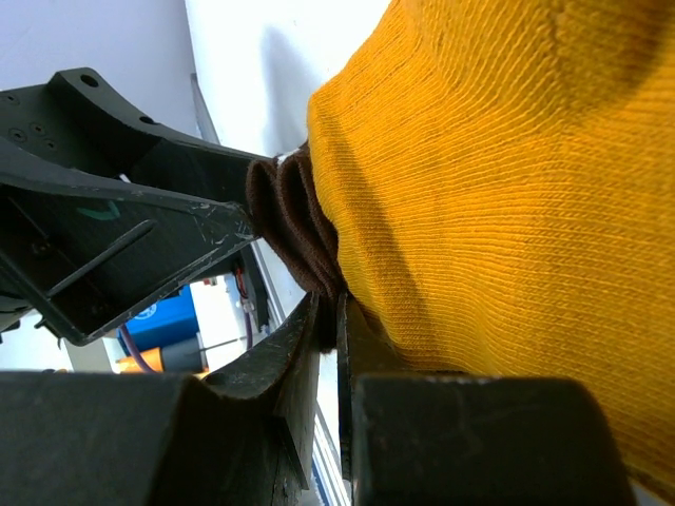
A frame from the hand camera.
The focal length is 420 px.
- How far do you reckon the spot at pixel (474, 21) is from the spot at pixel (267, 36)?
[A] 15.8 centimeters
[B] 9.7 centimeters
- [A]
- How far do you reckon the spot at pixel (161, 72) is from the spot at pixel (400, 280)?
[A] 94.1 centimeters
[B] 60.6 centimeters
- [B]
- How far do you reckon the spot at pixel (506, 219) is from the spot at pixel (130, 435)?
[A] 5.6 centimeters
[B] 9.4 centimeters
- [A]
- How far away does the spot at pixel (506, 219) sit from the point where this was shot?
[A] 3.1 centimeters
[B] 27.9 centimeters
[C] 6.4 centimeters
[D] 13.4 centimeters
- [C]
- How much farther from the camera is the spot at pixel (161, 72) than the spot at pixel (474, 21)?
[A] 51.8 centimeters
[B] 30.5 centimeters
[C] 17.9 centimeters
- [A]
- I need to know: is the spot at pixel (400, 280) nearer the camera than the spot at pixel (16, 439) is?
[A] No
[B] Yes
- [A]
- does the spot at pixel (267, 36) sit further than 10 centimeters away from the lens
[A] No
[B] Yes
- [B]
